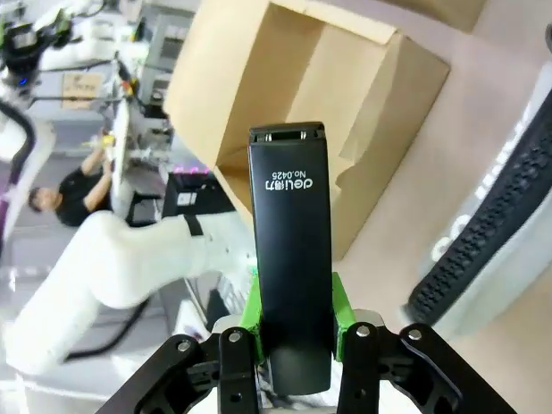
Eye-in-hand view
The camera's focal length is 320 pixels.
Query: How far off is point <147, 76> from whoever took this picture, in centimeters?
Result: Around 173.3 centimeters
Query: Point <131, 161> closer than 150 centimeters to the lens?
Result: No
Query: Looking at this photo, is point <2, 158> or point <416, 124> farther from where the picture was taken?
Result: Point <2, 158>
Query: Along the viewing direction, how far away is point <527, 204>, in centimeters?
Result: Around 12.6 centimeters
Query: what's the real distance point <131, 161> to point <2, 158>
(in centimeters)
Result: Around 199.4 centimeters
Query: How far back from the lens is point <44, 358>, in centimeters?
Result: Around 42.1 centimeters
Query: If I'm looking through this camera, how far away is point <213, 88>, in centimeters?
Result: Around 40.3 centimeters
